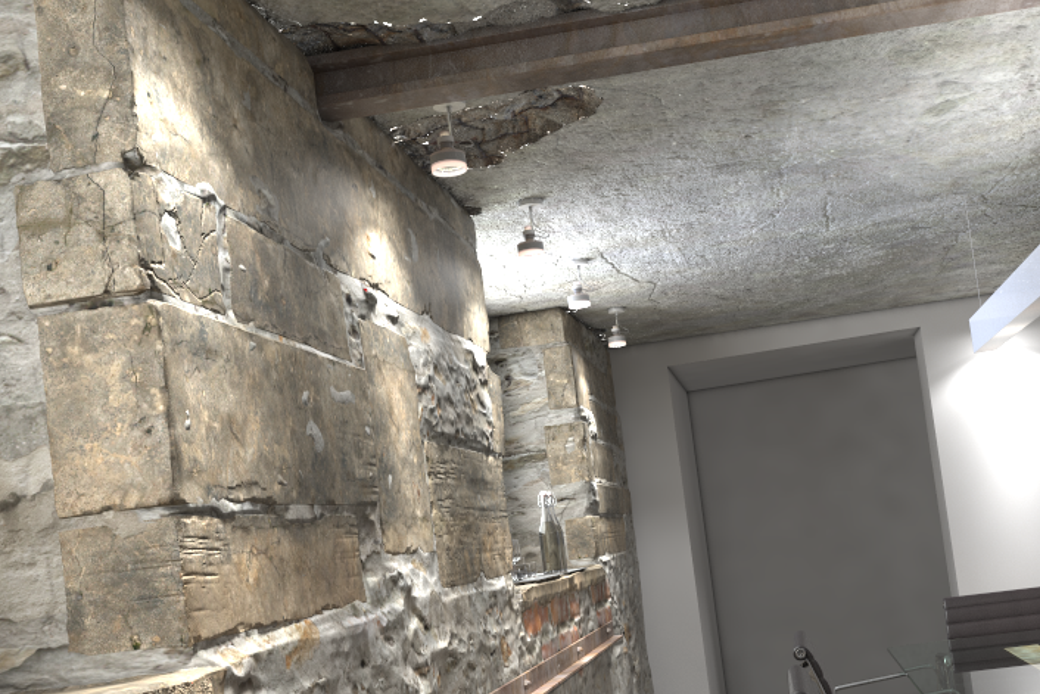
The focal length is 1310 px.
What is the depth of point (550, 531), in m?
4.659
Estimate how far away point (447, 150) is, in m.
2.741
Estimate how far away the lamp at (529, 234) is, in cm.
368.1
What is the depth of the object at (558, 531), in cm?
478.8
